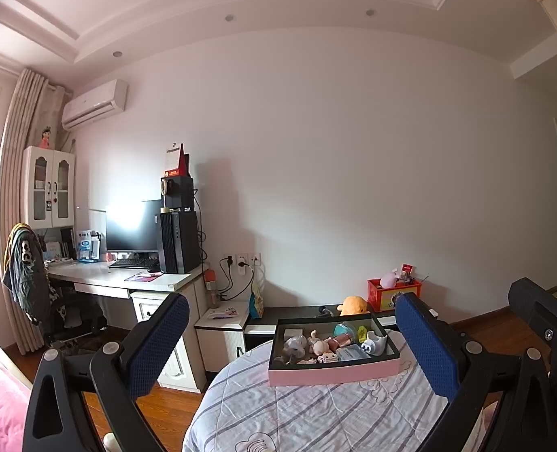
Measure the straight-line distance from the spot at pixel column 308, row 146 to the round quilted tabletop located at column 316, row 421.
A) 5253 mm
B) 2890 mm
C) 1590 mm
C) 1590 mm

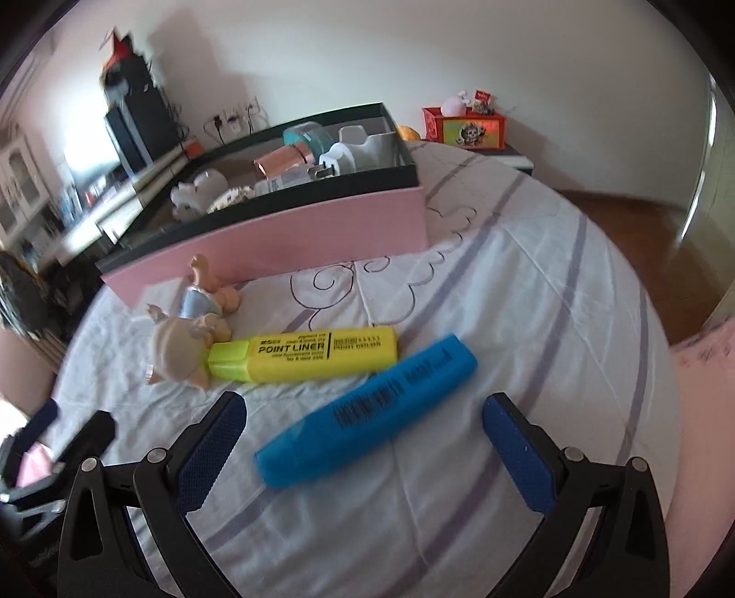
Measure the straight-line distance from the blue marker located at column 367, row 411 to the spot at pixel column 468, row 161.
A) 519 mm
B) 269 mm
B) 269 mm

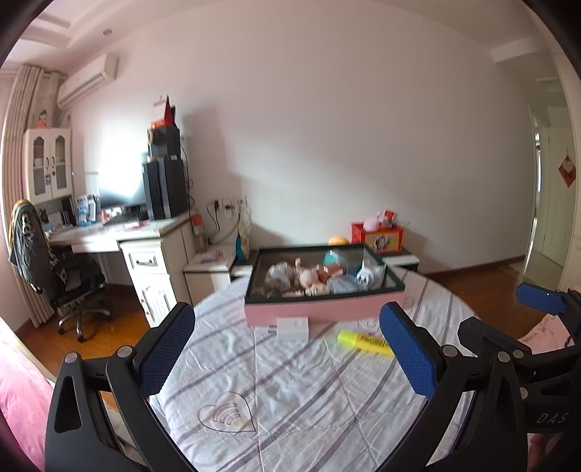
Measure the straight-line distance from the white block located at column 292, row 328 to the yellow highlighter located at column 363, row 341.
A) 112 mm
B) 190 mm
A) 112 mm

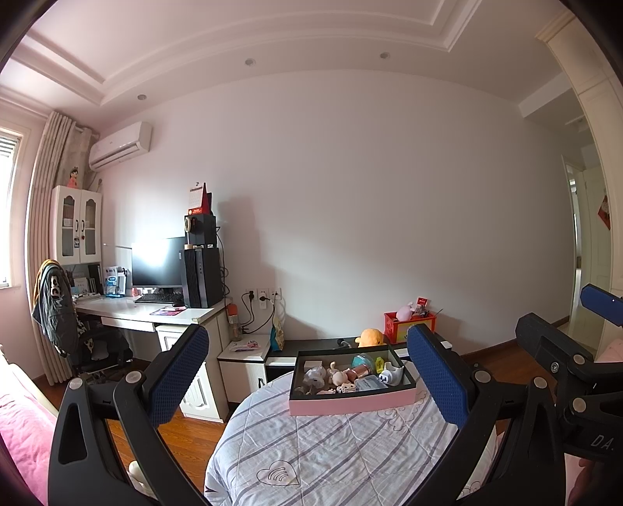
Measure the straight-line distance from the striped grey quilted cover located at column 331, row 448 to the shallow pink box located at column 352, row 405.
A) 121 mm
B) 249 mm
A) 121 mm

